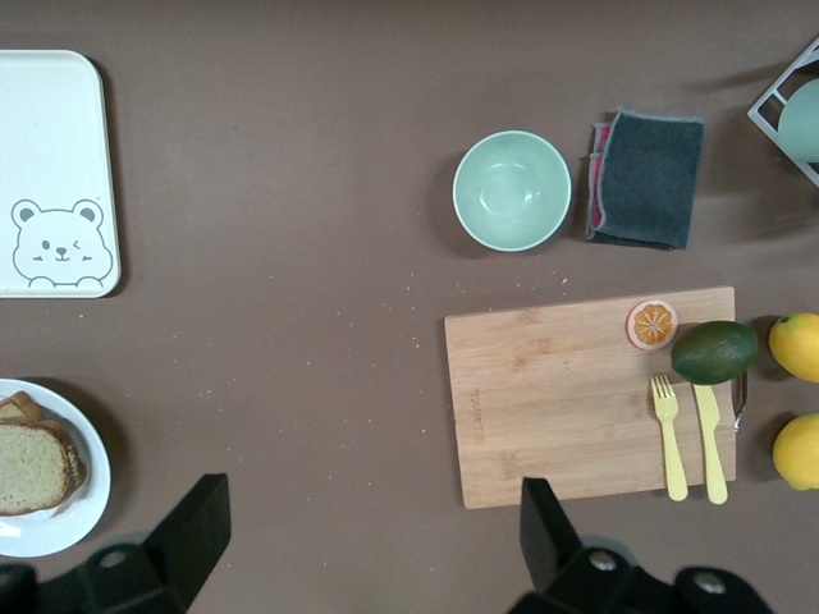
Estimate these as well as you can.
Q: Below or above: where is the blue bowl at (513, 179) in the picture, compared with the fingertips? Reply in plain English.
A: The blue bowl at (513, 179) appears above the fingertips in the picture.
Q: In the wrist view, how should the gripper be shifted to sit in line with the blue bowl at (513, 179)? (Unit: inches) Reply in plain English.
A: Roughly 4.9 inches to the right and 6.1 inches up.
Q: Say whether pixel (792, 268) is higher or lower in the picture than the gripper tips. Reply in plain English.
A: In the picture, pixel (792, 268) appears higher than the gripper tips.
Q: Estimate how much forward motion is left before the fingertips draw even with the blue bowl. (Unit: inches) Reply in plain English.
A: 15.5 inches.
